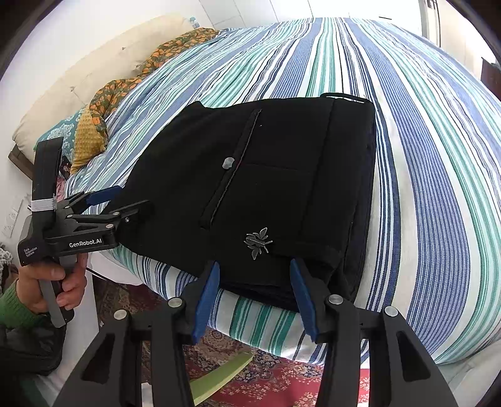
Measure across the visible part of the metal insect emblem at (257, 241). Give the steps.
True span ≈ 1.4 cm
Edge pixels: (254, 232), (262, 253)
Span in pixels = √((262 − 254)² + (253 − 232)²) = 22 px
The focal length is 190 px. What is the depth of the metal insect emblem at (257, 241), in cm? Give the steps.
Distance from the camera = focal length × true span ÷ span in pixels = 190 × 1.4 ÷ 22 = 12.1 cm
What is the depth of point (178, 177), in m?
0.17
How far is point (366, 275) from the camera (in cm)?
10.7
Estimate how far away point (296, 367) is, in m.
0.40
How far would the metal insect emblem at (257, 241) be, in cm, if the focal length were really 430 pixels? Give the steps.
Distance from the camera = focal length × true span ÷ span in pixels = 430 × 1.4 ÷ 22 = 27.4 cm
